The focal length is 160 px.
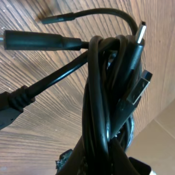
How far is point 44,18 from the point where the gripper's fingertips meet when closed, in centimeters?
14.9

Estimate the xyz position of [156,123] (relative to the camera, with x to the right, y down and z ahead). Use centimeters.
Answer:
(38.3, 19.9, 85.0)

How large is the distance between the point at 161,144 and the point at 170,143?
0.045 m

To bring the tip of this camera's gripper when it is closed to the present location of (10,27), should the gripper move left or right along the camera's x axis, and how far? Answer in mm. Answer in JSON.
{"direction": "left", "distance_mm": 85}

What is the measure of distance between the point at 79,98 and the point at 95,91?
0.794ft

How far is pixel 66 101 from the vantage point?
0.975ft

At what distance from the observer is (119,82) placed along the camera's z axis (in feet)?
0.282

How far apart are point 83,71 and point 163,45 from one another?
24.0 centimetres

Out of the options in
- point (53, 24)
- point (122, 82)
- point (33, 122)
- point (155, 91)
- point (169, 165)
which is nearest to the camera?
point (122, 82)

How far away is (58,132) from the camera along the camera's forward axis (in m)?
0.347

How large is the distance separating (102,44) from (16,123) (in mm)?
225

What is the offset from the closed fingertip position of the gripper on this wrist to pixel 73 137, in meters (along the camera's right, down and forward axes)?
(-0.043, 0.093, 0.310)

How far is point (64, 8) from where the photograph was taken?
0.186 m

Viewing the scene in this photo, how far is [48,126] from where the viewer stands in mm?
315

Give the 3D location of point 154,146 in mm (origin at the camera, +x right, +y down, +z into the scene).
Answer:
(353, 307, 798)

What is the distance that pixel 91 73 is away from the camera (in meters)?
0.077

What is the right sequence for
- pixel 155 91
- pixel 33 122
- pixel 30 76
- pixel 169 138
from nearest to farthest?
pixel 30 76, pixel 33 122, pixel 155 91, pixel 169 138

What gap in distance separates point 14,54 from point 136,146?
2.677 feet

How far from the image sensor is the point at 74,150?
7.2cm

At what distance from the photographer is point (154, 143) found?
2.643ft

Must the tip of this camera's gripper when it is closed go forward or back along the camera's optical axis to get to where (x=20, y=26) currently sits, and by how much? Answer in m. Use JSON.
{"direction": "forward", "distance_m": 0.077}

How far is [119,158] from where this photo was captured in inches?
2.53

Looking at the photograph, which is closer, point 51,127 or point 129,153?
point 51,127

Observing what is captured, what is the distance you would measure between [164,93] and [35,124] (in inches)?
22.78

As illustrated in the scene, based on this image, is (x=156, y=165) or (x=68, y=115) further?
(x=156, y=165)

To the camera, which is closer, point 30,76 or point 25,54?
point 25,54

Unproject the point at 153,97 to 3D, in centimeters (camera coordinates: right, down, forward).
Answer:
(26.0, 3.9, 60.4)
